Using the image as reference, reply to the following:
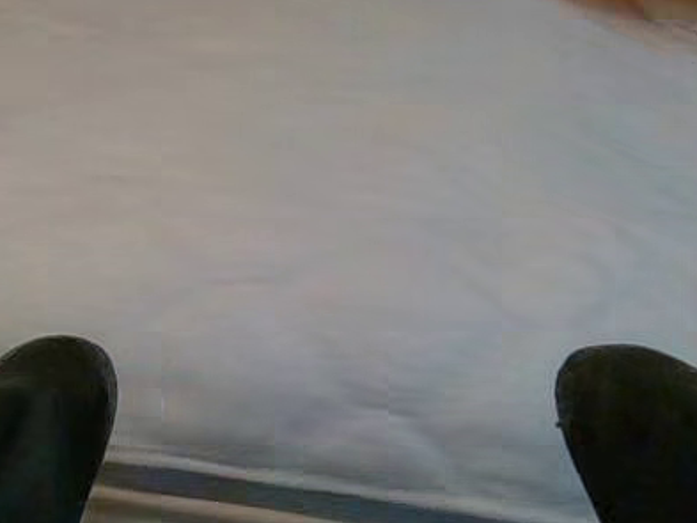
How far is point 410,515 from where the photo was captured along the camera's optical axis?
380 millimetres

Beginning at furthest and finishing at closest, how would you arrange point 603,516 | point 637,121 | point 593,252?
point 637,121 > point 593,252 > point 603,516

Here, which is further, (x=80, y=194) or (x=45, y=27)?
(x=45, y=27)

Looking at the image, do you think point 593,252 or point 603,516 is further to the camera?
point 593,252

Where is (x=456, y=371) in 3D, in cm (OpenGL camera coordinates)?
(5.6, -5.9, -38.9)

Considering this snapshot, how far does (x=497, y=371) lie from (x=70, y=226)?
0.919 feet

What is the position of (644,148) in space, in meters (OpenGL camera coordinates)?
(0.211, 0.081, -0.552)

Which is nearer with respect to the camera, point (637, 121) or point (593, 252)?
point (593, 252)

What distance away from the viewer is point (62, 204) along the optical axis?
478 mm

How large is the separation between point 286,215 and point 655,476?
0.399 metres

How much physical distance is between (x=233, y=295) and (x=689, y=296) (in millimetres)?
253

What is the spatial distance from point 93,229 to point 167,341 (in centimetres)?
11.4

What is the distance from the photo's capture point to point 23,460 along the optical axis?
0.220 ft

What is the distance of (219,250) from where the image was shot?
44.2 centimetres

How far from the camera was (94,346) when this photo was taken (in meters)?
0.099

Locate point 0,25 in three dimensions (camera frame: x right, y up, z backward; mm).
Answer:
(-379, 257, -775)

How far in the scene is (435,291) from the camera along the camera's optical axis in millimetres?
421

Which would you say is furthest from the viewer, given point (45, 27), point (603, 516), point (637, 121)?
point (45, 27)

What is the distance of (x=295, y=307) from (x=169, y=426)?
0.311ft

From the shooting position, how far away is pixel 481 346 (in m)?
0.398

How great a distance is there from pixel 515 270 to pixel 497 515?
140 millimetres

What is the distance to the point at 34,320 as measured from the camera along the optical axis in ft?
1.304

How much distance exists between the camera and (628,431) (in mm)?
89
